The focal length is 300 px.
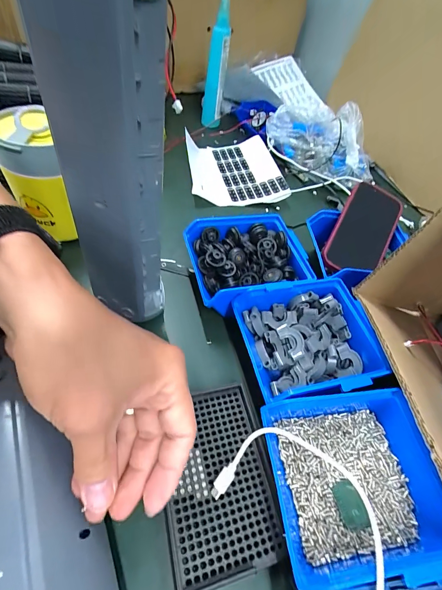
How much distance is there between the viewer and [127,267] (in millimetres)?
269

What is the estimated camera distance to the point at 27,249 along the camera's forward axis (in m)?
0.161

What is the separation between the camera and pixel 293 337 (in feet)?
1.046

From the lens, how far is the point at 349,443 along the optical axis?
10.63 inches

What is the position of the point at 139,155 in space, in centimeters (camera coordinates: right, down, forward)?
(-5.5, -9.4, 19.9)

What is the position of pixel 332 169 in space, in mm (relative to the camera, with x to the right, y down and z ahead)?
(225, -253, 599)

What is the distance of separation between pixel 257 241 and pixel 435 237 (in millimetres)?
185

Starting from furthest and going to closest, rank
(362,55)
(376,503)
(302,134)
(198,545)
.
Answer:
(362,55)
(302,134)
(376,503)
(198,545)

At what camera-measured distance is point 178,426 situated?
0.187 m

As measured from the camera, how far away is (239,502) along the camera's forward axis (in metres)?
0.239

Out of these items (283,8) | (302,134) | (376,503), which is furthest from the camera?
(283,8)

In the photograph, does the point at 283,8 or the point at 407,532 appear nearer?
the point at 407,532

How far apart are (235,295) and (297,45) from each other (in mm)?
937

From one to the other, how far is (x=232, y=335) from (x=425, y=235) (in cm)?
24.0

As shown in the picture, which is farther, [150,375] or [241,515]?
[241,515]

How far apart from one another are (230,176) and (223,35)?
26.5cm

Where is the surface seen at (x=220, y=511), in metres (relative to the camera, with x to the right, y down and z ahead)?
(0.000, 0.170, 0.233)

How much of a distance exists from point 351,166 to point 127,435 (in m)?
0.612

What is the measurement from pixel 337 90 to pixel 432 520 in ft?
3.104

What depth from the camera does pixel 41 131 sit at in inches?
11.78

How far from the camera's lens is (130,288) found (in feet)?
0.963

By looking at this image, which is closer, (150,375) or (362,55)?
(150,375)

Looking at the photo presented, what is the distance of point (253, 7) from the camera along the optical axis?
28.08 inches
